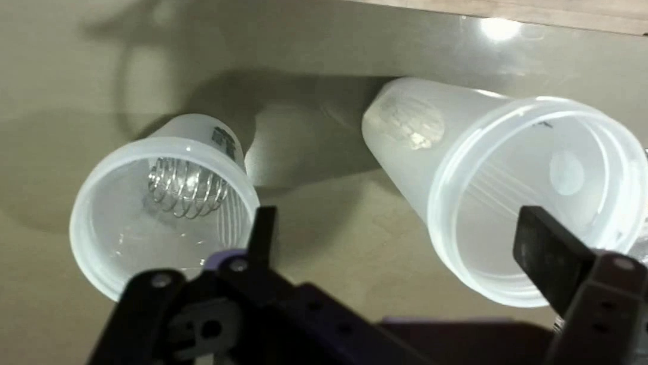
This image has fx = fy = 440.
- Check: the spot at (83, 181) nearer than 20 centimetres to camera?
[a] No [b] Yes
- [a] No
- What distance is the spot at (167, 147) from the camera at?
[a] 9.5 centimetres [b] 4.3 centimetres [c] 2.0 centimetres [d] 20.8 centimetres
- [d] 20.8 centimetres
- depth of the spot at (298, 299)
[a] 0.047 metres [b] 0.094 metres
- [b] 0.094 metres
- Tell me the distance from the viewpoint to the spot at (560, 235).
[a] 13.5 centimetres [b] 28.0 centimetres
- [a] 13.5 centimetres
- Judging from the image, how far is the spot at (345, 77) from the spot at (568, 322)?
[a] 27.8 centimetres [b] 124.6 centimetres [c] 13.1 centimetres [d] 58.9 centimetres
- [a] 27.8 centimetres
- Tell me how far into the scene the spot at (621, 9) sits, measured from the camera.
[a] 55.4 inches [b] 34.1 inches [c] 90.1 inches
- [a] 55.4 inches
